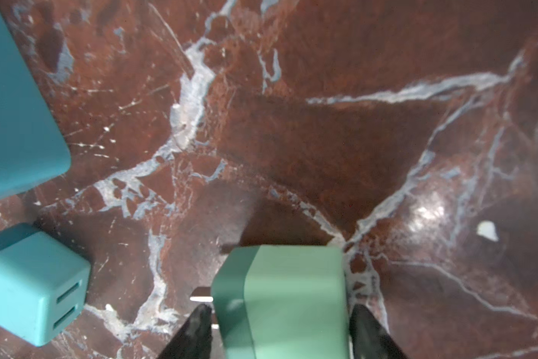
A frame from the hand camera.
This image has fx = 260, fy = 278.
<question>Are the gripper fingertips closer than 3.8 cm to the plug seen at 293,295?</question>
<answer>Yes</answer>
